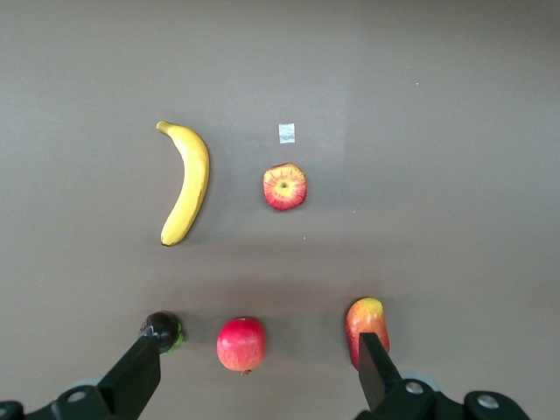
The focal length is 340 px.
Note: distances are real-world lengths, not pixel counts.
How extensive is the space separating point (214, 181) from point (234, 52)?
20.0 centimetres

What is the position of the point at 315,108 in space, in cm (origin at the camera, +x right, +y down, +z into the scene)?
(5.1, -16.4, 52.5)

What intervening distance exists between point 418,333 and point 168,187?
0.477 m

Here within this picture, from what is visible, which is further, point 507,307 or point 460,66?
point 507,307

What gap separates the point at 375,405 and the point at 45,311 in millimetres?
640

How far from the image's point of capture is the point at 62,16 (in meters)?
0.508

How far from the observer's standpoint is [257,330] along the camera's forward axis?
0.526m

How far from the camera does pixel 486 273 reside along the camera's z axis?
55.3 cm

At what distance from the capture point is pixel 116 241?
0.547m

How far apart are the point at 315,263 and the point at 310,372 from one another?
189mm

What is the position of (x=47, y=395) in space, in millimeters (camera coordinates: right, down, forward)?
(-402, 311, 576)

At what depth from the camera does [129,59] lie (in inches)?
20.29

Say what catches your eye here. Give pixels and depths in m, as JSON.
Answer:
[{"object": "apple", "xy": [284, 186], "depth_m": 0.479}, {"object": "yellow banana", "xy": [185, 182], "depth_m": 0.508}]

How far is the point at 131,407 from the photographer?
0.421 ft

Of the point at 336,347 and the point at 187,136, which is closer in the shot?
the point at 187,136

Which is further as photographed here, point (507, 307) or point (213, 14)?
point (507, 307)

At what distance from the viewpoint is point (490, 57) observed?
51.7 centimetres

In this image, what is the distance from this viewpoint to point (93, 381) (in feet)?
1.880
